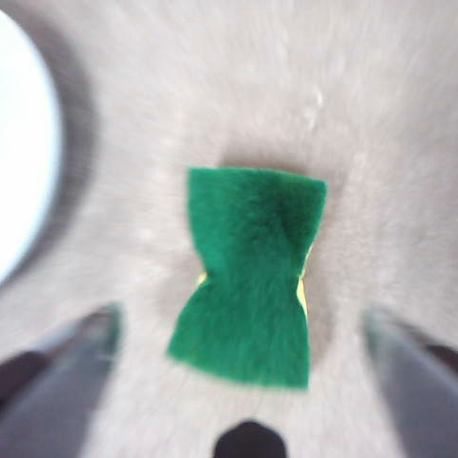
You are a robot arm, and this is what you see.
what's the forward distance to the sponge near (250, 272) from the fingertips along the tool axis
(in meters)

0.064 m.

